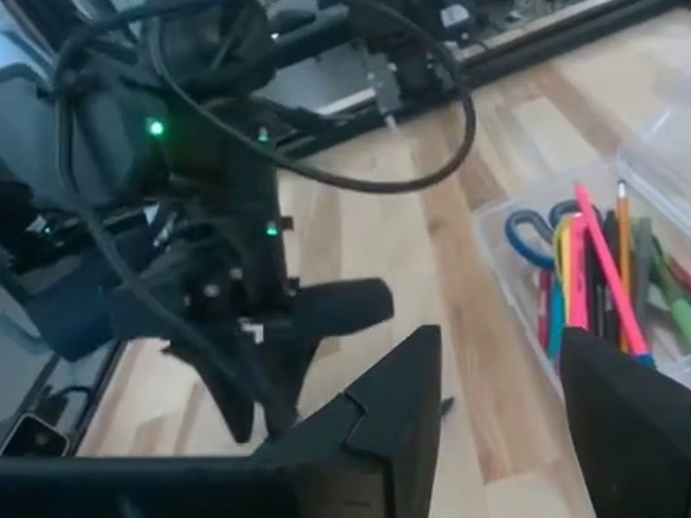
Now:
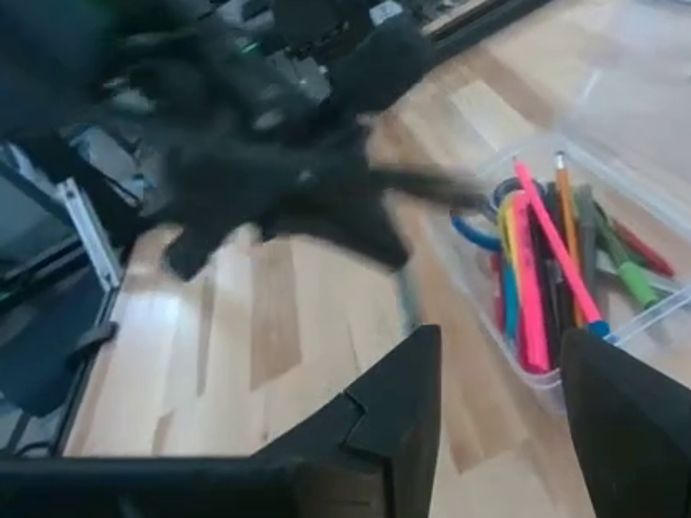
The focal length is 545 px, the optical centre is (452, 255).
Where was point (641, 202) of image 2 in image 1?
out of view
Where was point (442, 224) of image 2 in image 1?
[494, 234]
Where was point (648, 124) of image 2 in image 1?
out of view
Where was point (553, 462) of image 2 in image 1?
[581, 489]
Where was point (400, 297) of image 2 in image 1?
[443, 299]
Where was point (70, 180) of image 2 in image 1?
hidden
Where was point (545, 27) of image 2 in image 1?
[619, 54]
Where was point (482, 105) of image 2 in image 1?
[545, 123]
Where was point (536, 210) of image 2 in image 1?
[594, 235]
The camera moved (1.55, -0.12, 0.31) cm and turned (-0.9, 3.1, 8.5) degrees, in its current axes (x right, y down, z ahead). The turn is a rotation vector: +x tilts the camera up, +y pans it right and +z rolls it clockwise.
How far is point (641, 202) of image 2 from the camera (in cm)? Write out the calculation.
Same point in image 1: out of view, so can't triangulate
Depth ~ 38.5 cm
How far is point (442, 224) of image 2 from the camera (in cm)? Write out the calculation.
Same point in image 1: (494, 234)
Lens distortion: small
Corrected for the turn = (494, 234) rotated by (0.9, -3.1, -8.5) degrees = (460, 222)
Shift in x = 460 - 442 = 18 px
Pixels from centre = 460 - 452 = 8 px
Depth = (focal length * move right - pixels from centre * move ahead) / shift = (545 * 1.55 - 8 * 0.31) / 18 = (844.75 - 2.48) / 18 = 842.27 / 18 = 46.8 cm
